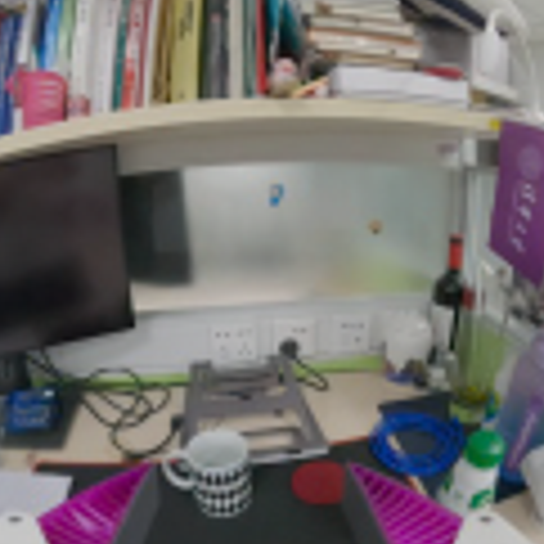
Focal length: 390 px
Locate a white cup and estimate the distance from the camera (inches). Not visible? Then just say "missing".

x=213, y=478, 16.6 inches

